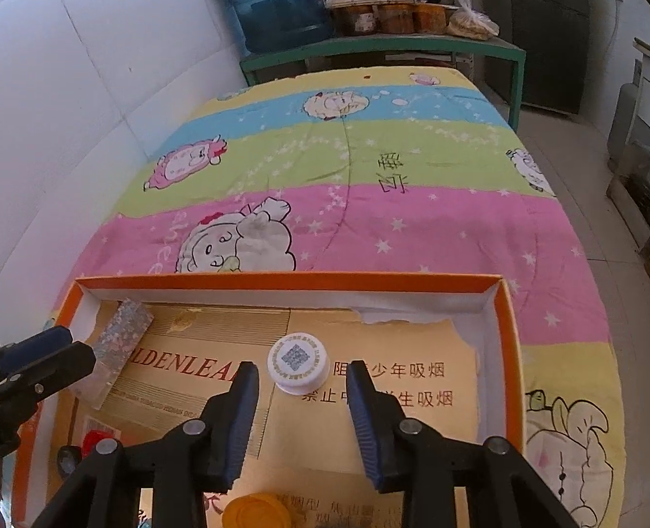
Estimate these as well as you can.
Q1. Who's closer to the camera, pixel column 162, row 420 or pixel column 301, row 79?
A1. pixel column 162, row 420

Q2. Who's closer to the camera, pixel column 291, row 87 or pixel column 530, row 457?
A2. pixel column 530, row 457

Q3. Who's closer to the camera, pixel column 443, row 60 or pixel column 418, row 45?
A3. pixel column 418, row 45

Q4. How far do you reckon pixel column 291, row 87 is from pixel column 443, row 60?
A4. 48.2 inches

